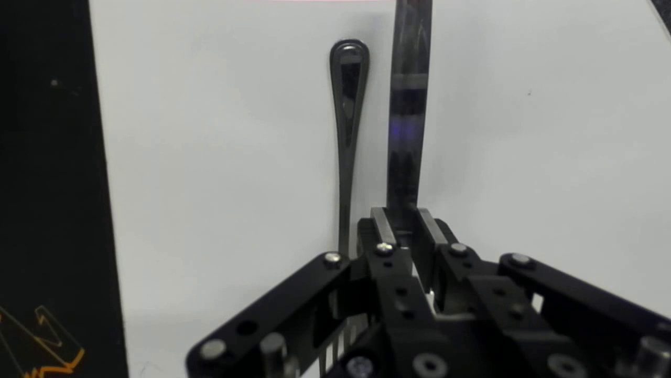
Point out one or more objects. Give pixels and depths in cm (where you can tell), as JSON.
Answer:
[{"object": "fork", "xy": [348, 105], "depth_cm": 19.2}, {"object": "long flat metal knife", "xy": [406, 115]}]

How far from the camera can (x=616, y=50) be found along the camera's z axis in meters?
0.185

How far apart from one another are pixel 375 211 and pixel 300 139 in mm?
59

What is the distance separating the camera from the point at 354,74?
18.8 centimetres

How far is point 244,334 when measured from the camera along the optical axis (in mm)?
89

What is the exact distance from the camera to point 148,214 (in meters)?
0.208

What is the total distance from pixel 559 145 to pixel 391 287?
14.5 cm

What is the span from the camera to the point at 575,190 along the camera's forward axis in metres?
0.201

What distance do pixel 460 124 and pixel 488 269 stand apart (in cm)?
9.2

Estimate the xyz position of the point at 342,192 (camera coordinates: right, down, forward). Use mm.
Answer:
(2, 1, 202)

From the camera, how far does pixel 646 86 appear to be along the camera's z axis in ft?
0.619

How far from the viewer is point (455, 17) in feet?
0.600

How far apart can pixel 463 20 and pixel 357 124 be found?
0.070 m

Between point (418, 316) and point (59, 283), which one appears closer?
point (418, 316)

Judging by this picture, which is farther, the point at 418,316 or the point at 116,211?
the point at 116,211

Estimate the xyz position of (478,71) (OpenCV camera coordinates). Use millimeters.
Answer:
(69, -58, 188)

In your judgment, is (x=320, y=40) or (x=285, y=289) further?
(x=320, y=40)

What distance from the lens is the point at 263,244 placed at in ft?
0.693
